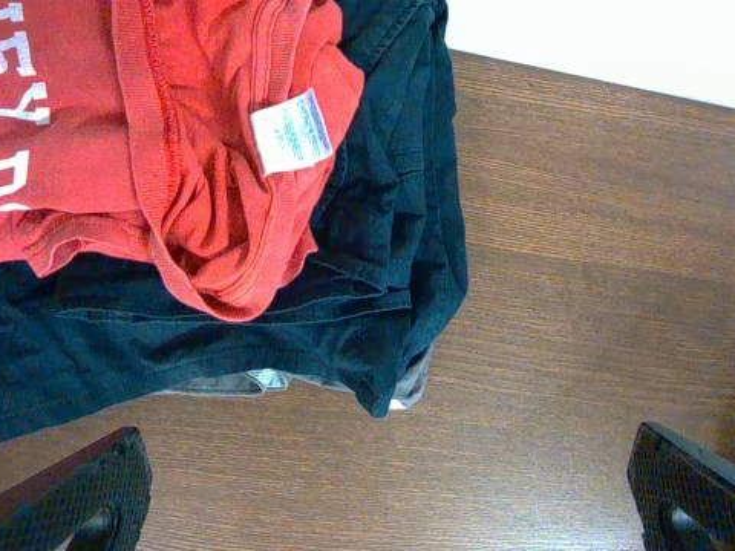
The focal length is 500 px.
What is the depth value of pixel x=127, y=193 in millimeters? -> ~236 millimeters
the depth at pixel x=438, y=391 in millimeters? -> ~348 millimeters
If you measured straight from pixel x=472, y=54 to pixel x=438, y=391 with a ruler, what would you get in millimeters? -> ~255 millimeters
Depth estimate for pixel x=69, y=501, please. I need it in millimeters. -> ~75 millimeters
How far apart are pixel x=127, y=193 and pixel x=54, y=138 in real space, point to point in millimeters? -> ~44 millimeters
